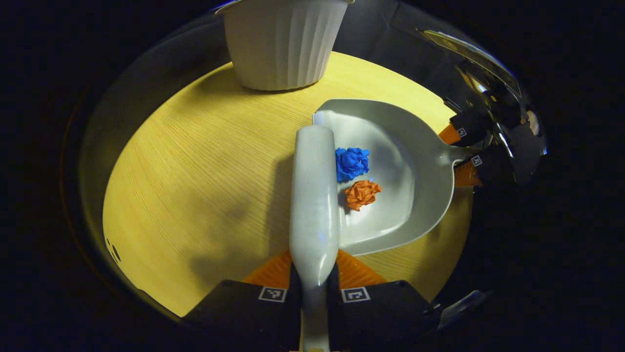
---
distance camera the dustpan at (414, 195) It's 171 millimeters away.
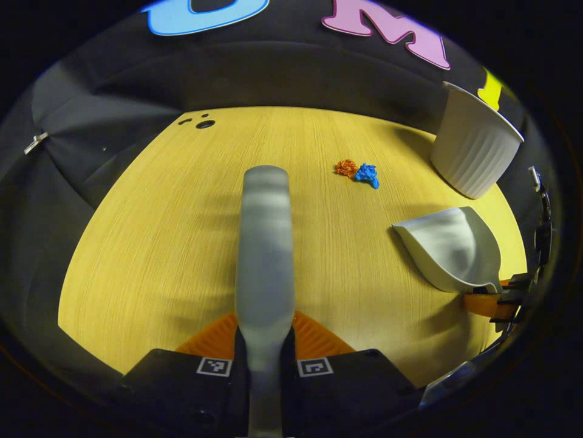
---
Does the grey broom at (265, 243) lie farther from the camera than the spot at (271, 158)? no
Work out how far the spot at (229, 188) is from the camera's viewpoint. 288 millimeters.
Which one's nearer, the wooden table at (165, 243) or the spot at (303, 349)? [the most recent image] The spot at (303, 349), I think.
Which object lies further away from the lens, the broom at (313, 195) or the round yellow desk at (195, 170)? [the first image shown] The round yellow desk.
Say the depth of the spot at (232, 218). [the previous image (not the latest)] About 157 millimeters.
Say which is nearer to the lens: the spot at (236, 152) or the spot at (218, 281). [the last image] Closer: the spot at (218, 281)
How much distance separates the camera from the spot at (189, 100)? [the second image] It's about 425 millimeters away.
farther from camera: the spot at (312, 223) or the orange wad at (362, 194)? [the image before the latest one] The more distant is the orange wad at (362, 194).
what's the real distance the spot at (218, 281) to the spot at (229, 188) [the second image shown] Best guess: 164 millimeters.
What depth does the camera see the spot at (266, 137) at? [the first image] It's 192 millimeters away.
